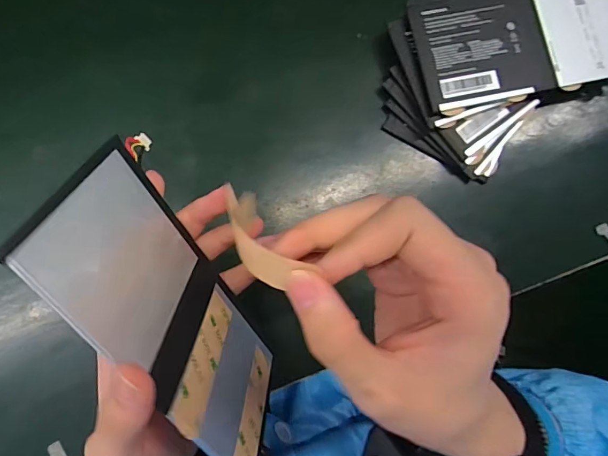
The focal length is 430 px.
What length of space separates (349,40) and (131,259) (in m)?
0.263

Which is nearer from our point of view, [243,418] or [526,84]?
[243,418]

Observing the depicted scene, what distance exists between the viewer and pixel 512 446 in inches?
9.09

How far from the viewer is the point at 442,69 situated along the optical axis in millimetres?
328

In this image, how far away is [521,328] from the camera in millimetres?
927

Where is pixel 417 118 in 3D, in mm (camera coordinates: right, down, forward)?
(84, -84, 336)

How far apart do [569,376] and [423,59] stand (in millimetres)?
243

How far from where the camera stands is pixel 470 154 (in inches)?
13.43

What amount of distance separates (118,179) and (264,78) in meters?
0.195

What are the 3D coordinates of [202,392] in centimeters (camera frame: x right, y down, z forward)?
(-5.1, 8.0, 20.3)

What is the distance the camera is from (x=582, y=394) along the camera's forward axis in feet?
0.957

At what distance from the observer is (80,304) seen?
153 millimetres

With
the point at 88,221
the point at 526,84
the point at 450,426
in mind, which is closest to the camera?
the point at 88,221

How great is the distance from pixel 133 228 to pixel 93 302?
4.5cm

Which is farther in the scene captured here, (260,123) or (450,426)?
(260,123)

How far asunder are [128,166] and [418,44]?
24.0cm

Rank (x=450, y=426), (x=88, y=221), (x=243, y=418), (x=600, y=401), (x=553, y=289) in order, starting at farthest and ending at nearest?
(x=553, y=289)
(x=600, y=401)
(x=243, y=418)
(x=450, y=426)
(x=88, y=221)

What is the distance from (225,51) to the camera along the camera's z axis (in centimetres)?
34.8

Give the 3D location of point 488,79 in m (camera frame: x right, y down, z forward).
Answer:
(0.133, -0.110, 0.332)

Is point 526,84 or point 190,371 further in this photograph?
point 526,84

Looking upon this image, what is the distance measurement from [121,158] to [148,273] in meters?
0.057

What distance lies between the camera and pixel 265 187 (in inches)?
12.99

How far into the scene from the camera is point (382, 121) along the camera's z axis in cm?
34.8
